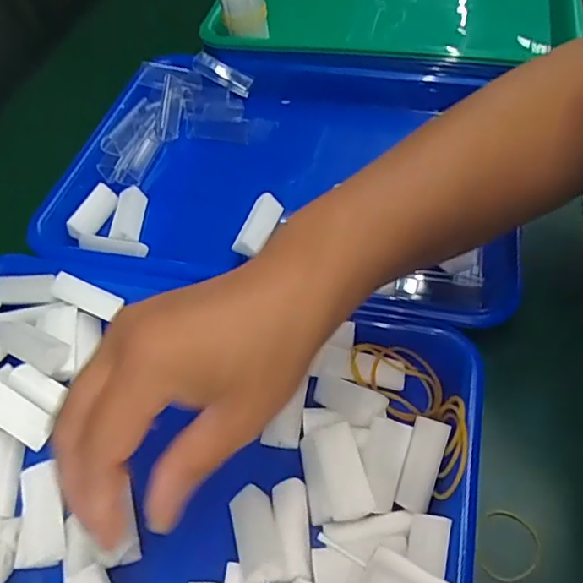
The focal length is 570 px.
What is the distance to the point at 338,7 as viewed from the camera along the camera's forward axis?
0.686 meters

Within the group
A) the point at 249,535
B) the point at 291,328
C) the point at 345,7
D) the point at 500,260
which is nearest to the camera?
the point at 291,328

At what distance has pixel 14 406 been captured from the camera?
31.3 centimetres

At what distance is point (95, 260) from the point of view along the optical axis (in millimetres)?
374

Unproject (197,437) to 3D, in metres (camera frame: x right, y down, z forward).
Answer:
(-0.037, 0.057, 0.222)

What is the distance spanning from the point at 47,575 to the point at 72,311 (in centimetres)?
15.0

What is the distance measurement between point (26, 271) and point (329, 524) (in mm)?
252

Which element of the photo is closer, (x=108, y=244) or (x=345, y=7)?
(x=108, y=244)

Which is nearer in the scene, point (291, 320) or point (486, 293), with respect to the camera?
point (291, 320)

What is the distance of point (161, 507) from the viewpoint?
0.732 feet

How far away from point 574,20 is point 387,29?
212 mm

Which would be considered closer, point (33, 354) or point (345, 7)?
point (33, 354)

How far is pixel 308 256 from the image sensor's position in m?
0.238

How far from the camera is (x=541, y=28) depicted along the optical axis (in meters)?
0.650

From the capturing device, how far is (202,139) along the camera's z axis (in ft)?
1.592

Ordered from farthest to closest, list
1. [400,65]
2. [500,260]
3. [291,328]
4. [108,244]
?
[400,65] → [108,244] → [500,260] → [291,328]

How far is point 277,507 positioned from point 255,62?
0.380 meters

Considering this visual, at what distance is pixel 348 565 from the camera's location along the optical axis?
262 mm

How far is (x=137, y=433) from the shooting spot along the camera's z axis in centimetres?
20.3

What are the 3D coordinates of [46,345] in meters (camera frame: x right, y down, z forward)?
(-0.142, 0.031, 0.327)

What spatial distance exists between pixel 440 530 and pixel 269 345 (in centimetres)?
12.3

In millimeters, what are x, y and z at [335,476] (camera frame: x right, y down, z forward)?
(22, 94, 287)

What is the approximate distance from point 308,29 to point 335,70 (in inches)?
11.05
